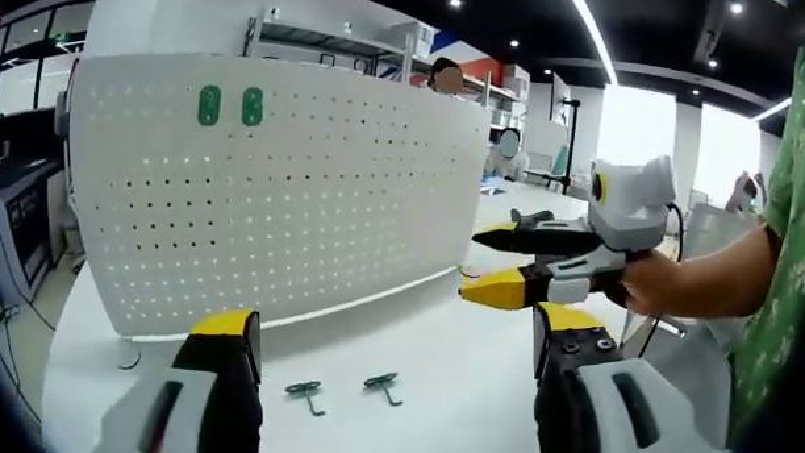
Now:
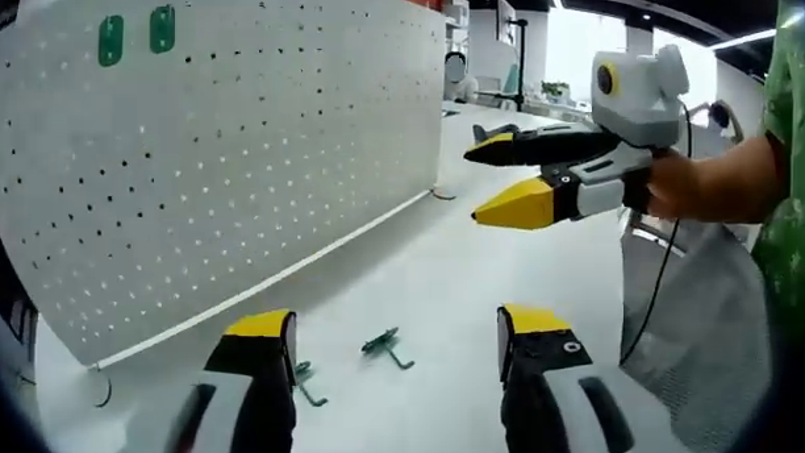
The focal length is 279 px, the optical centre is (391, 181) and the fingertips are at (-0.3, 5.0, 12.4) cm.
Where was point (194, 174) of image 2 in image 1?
[261, 223]
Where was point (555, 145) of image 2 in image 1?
[549, 239]
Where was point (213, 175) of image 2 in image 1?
[276, 227]
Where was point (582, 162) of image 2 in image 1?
[562, 259]
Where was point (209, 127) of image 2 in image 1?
[279, 189]
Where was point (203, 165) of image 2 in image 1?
[270, 218]
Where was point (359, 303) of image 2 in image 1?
[372, 349]
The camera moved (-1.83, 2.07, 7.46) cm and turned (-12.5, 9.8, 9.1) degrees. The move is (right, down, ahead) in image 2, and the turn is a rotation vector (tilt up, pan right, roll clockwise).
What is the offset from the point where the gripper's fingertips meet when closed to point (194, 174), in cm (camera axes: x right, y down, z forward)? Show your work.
Match in image 1: (261, 223)
Lens distortion: too large to triangulate
Estimated depth ≈ 22.1 cm
Right of the camera ≈ -19.2 cm
Down from the camera ≈ -0.7 cm
From the fingertips = (right, down, depth) - fingertips = (-19.2, -0.7, 22.1) - (-0.3, 5.0, 12.4) = (-18.9, -5.7, 9.7) cm
Between the fingers? no
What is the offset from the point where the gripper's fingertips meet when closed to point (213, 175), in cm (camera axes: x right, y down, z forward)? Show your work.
Match in image 1: (276, 227)
Lens distortion: too large to triangulate
Estimated depth ≈ 23.9 cm
Right of the camera ≈ -17.9 cm
Down from the camera ≈ -0.6 cm
From the fingertips = (right, down, depth) - fingertips = (-17.9, -0.6, 23.9) - (-0.3, 5.0, 12.4) = (-17.6, -5.6, 11.5) cm
Between the fingers? no
